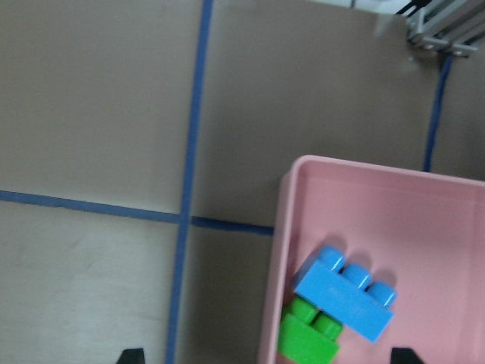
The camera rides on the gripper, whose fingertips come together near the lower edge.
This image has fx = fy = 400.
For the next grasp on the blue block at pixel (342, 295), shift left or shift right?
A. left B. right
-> B
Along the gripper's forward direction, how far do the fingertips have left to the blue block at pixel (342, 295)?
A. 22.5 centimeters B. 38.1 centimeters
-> A
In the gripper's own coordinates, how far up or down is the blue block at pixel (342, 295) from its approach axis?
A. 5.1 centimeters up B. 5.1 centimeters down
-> B
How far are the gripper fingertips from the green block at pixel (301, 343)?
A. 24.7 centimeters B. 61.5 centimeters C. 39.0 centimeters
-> A
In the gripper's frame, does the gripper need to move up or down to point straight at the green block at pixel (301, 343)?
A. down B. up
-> A
